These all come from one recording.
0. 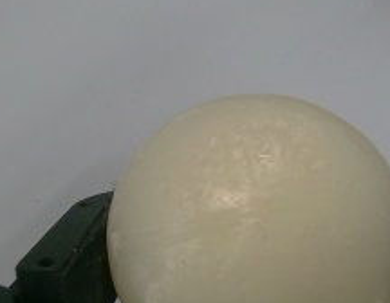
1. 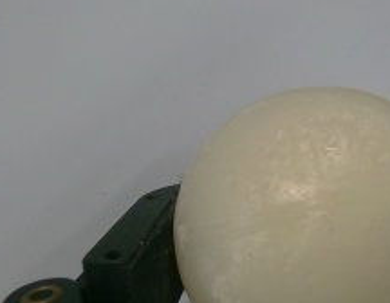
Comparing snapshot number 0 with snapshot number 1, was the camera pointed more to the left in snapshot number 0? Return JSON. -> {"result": "no"}
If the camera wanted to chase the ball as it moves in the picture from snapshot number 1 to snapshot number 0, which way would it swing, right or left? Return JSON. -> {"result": "left"}
